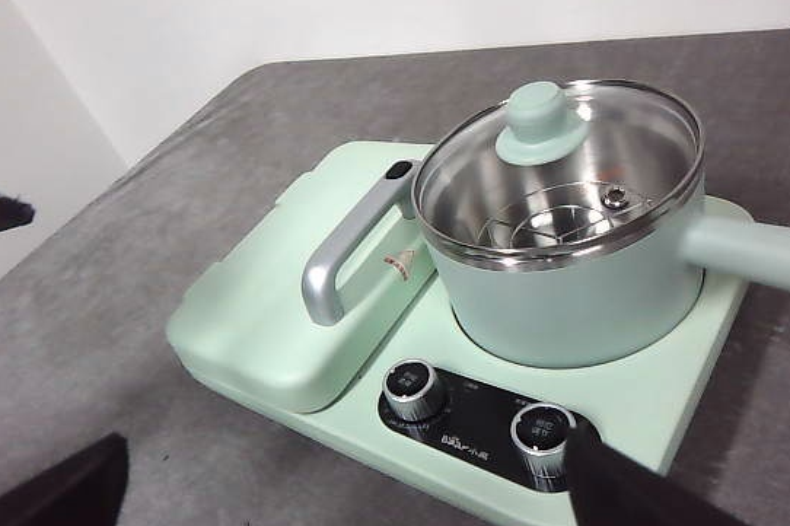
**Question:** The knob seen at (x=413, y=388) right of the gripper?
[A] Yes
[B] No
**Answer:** [A] Yes

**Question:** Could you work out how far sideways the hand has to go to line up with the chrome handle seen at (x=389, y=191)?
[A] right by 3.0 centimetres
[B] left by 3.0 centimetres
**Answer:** [A] right by 3.0 centimetres

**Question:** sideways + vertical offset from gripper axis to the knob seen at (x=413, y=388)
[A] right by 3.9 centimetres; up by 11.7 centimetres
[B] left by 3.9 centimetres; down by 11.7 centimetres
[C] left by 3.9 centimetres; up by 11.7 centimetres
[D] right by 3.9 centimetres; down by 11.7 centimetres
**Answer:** [D] right by 3.9 centimetres; down by 11.7 centimetres

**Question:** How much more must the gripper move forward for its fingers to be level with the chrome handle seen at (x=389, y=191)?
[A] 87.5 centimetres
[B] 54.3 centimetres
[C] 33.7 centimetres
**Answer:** [C] 33.7 centimetres

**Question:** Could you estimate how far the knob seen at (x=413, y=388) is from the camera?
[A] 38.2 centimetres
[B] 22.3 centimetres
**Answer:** [A] 38.2 centimetres

